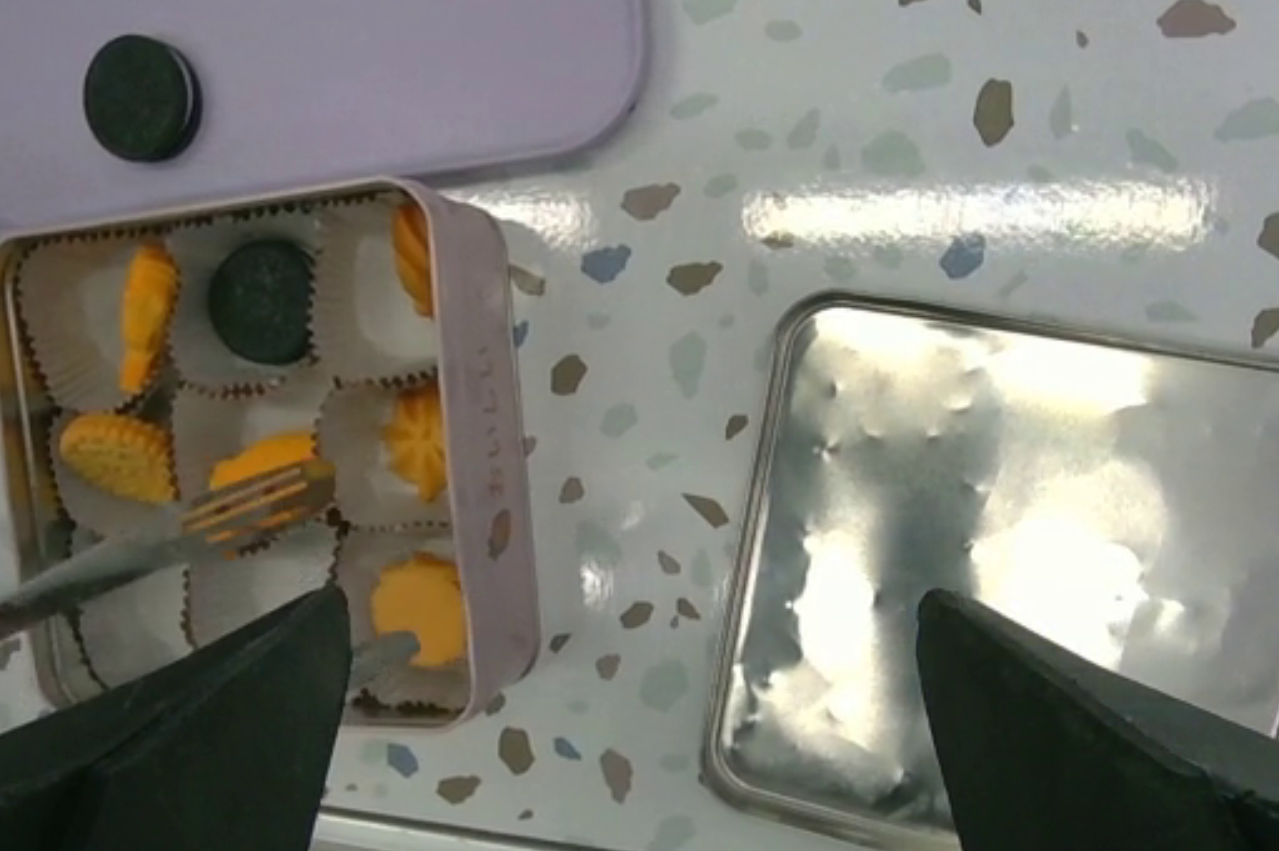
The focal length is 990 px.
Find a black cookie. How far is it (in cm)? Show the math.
Location: (261, 281)
Edges: (260, 241), (260, 364)
Span in the image = 364 − 241 = 123 px
Actual span ≈ 4.5 cm
Distance from the camera = focal length × actual span / span in the image = 990 × 4.5 / 123 = 36.2 cm
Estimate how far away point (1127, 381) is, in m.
0.311
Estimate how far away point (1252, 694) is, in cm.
31.2
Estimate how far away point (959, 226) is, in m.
0.318
